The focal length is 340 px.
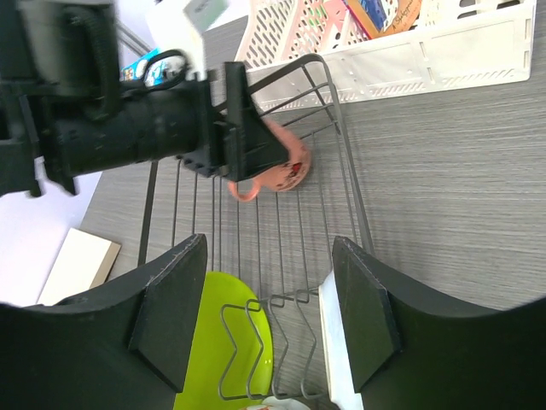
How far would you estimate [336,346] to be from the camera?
210 millimetres

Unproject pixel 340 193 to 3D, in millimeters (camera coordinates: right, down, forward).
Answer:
(77, -13, 386)

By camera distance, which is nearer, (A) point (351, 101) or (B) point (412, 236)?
(B) point (412, 236)

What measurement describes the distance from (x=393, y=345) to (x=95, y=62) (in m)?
0.223

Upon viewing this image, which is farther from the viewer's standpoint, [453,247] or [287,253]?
[287,253]

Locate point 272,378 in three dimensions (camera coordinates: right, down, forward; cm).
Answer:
(-0.2, 17.8, 33.9)

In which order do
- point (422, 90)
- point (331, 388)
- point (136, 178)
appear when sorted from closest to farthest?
point (331, 388)
point (422, 90)
point (136, 178)

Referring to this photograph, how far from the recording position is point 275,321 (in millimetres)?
374

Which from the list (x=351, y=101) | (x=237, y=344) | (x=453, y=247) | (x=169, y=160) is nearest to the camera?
(x=453, y=247)

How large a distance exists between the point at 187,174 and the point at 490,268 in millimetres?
452

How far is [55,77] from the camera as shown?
0.651 ft

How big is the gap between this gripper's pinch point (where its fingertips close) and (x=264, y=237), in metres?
0.278

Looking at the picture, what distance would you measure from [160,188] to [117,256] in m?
0.147

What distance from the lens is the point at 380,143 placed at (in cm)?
38.0

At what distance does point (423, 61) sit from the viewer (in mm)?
327

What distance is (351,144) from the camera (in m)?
0.402

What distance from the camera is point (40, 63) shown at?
196 mm

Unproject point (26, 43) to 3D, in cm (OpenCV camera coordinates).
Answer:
(-14.2, -9.2, 18.9)

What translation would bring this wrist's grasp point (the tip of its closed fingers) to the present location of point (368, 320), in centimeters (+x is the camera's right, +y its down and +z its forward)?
(2.9, 1.4, -5.7)

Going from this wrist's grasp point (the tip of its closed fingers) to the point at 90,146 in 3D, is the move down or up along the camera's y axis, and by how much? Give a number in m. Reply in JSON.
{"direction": "up", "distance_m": 0.058}

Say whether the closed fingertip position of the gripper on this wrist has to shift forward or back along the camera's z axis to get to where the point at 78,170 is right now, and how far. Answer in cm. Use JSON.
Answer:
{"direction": "forward", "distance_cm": 8.1}

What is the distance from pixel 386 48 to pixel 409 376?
329mm

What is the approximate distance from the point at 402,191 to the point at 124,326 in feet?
1.062

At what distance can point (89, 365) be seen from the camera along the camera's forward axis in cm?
5.9

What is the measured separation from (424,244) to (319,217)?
0.120 metres

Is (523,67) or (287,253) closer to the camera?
(523,67)

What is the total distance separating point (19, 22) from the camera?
18.4cm
